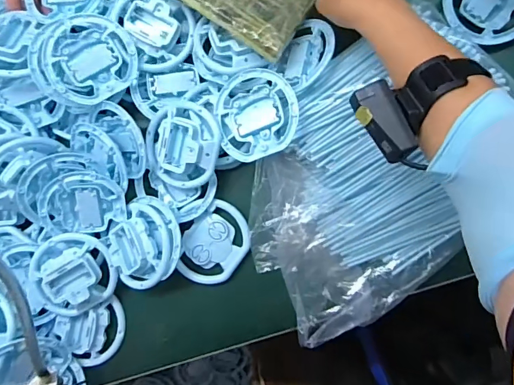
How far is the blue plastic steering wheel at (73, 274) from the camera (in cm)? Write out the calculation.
Edges: (28, 274), (118, 274)
Physical size ≈ 11.1 cm
Size in pixels = 118 − 28 = 90 px
Focal length ≈ 410 px
Depth = focal length × physical size / size in pixels = 410 × 11.1 / 90 = 50.6 cm
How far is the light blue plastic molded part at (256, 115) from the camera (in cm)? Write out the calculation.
Edges: (253, 68), (253, 162)
Physical size ≈ 10.7 cm
Size in pixels = 162 − 68 = 94 px
Depth = focal length × physical size / size in pixels = 410 × 10.7 / 94 = 46.7 cm
